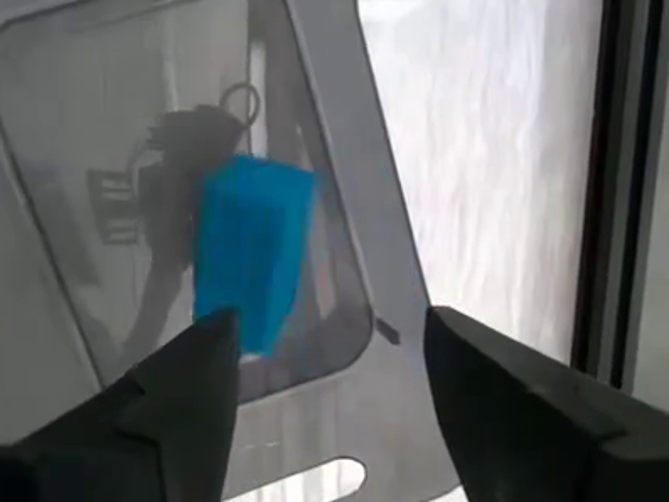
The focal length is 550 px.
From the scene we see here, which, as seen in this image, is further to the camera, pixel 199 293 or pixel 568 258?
pixel 568 258

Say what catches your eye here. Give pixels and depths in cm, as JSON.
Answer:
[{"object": "blue block", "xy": [246, 250], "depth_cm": 20.1}]

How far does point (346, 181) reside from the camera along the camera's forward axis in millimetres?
245

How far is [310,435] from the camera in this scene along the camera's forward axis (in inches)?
9.95

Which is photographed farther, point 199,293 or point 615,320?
point 615,320

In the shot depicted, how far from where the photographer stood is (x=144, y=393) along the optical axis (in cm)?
6.8

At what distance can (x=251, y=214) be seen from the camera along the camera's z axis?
200mm

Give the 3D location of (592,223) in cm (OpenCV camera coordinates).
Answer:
(12.5, -1.4, 28.1)

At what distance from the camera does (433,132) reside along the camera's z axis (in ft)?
0.83

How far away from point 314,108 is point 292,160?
24mm

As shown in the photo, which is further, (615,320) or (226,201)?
(615,320)

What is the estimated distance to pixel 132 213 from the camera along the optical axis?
8.72 inches

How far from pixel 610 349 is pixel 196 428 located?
0.26 m

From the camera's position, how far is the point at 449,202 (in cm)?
26.2

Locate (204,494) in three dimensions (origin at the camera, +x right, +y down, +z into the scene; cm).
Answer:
(-2.0, 3.7, 8.2)

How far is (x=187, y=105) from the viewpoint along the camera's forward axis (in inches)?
8.63

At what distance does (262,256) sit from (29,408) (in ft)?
0.42

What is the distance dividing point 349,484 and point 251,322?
0.11 metres
